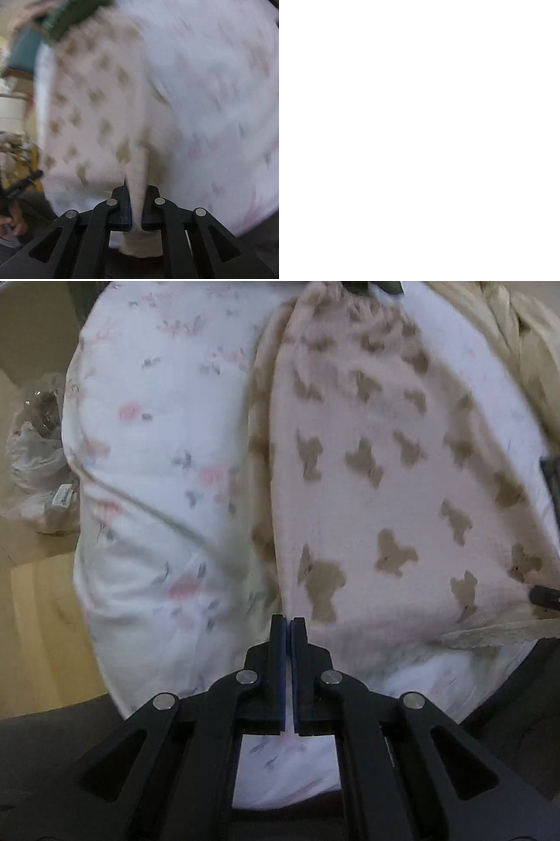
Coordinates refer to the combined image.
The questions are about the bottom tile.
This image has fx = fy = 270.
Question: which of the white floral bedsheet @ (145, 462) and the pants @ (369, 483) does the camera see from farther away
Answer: The pants

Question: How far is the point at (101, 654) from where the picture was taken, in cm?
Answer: Approximately 12.8 centimeters

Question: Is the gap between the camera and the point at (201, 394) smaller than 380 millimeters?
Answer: Yes

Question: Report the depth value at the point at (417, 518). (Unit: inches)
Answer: Approximately 6.4 inches

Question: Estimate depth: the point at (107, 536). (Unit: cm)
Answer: Approximately 12.9 centimeters

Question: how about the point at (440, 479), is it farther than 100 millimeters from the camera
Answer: Yes

